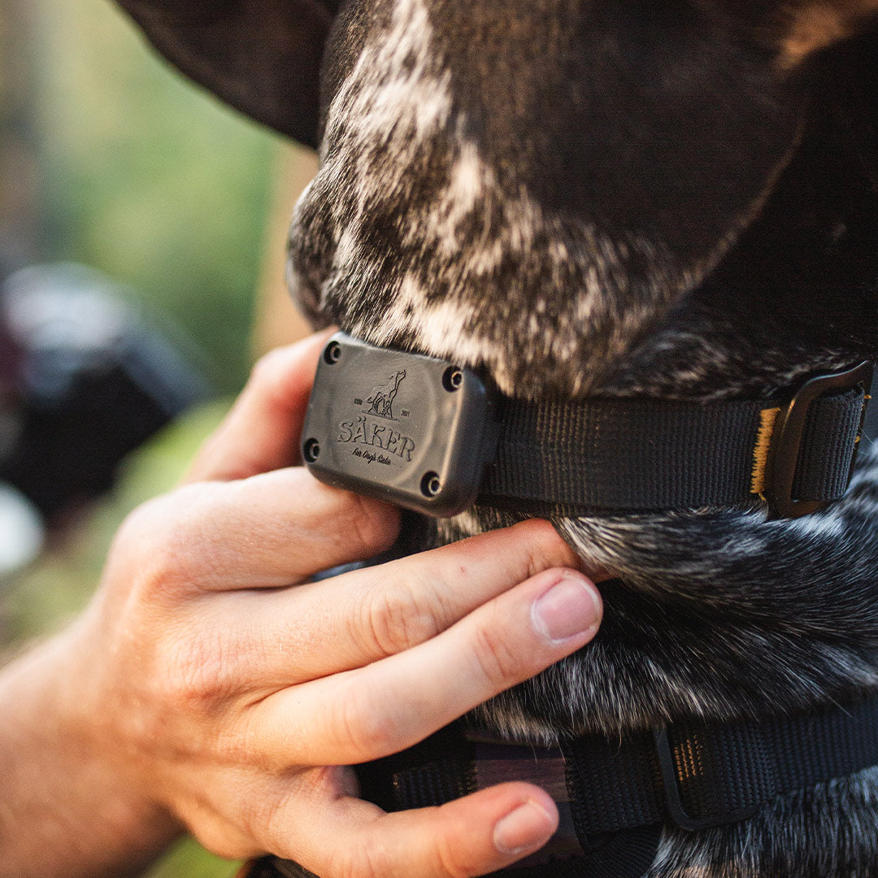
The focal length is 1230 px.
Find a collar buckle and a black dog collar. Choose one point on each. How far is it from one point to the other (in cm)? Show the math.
Collar buckle: at (796, 434), depth ≈ 27.6 cm
Black dog collar: at (570, 442), depth ≈ 27.2 cm
Offset in the image plane ≈ 5.1 cm
Depth offset = 27.6 − 27.2 = 0.4 cm
Total distance = √(offset in the image plane² + depth offset²) = √(5.1² + 0.4²) = 5.1 cm
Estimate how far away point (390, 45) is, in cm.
27.5
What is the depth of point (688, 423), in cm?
27.2
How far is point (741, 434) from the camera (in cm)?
27.6
